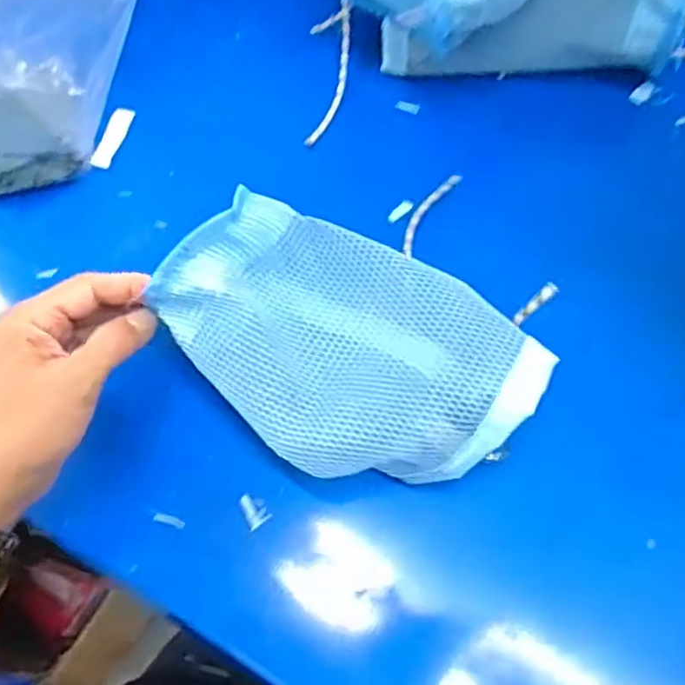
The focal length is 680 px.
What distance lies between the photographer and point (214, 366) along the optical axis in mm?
374

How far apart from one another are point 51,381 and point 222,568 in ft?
0.505

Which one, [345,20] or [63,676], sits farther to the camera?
[63,676]

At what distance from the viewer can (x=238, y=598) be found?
1.301 ft

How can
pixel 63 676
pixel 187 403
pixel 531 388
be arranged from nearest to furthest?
pixel 531 388 → pixel 187 403 → pixel 63 676

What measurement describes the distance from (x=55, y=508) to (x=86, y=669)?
0.627m

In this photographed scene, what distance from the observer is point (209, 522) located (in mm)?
409

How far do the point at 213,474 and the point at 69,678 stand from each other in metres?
0.672

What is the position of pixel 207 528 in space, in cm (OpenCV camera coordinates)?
(-8.1, 11.2, 40.8)

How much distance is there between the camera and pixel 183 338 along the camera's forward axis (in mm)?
375

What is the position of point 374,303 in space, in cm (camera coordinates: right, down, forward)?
(1.7, -2.1, 37.1)

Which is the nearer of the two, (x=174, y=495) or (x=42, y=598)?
(x=174, y=495)

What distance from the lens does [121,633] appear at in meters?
0.920

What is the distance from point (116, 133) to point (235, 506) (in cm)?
30.0

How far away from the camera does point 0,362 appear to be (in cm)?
33.1

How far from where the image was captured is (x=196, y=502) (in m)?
0.412

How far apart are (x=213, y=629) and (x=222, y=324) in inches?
6.93

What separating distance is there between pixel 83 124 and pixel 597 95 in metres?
0.379

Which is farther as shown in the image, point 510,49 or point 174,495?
point 510,49

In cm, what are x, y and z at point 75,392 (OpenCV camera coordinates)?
(-12.9, 2.4, 32.9)

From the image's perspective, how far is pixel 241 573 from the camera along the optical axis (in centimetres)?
40.1

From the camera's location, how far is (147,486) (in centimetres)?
41.4

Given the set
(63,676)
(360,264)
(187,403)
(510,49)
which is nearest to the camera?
(360,264)
